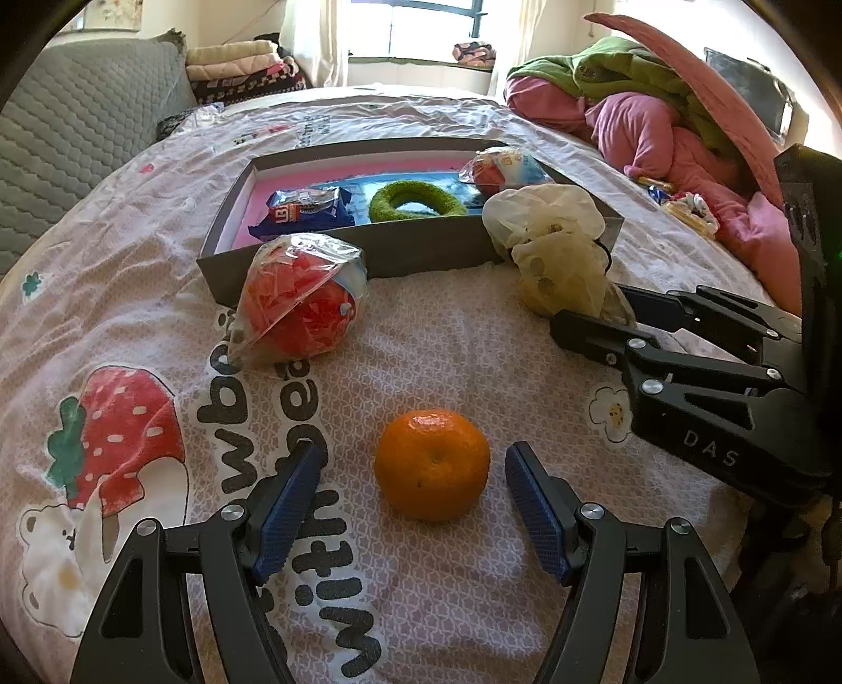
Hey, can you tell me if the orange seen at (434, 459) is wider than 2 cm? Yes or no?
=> yes
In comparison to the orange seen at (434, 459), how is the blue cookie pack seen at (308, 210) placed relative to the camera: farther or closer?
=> farther
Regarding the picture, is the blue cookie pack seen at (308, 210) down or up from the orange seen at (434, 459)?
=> up
